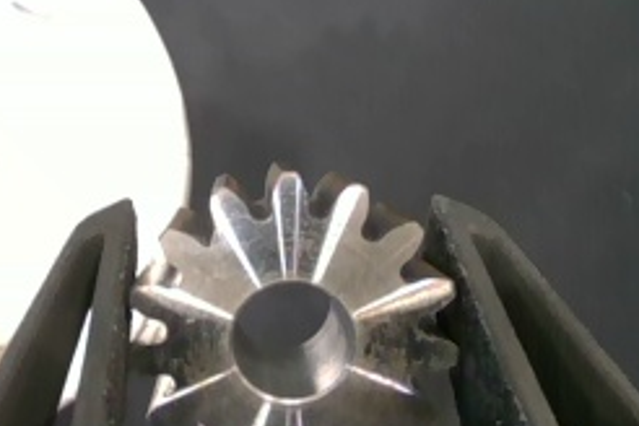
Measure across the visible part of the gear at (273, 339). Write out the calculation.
Actual span ≈ 3.8 cm
Edge pixels: (182, 422), (406, 221)
Span in pixels = √((406 − 182)² + (422 − 221)²) = 301 px
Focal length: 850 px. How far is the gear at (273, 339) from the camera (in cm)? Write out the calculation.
Distance = focal length × actual span ÷ span in pixels = 850 × 3.8 ÷ 301 = 10.7 cm
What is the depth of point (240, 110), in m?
0.202
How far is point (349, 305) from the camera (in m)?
0.102
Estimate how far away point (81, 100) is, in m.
0.195
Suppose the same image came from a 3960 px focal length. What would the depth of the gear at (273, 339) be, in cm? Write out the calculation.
Distance = focal length × actual span ÷ span in pixels = 3960 × 3.8 ÷ 301 = 50.0 cm
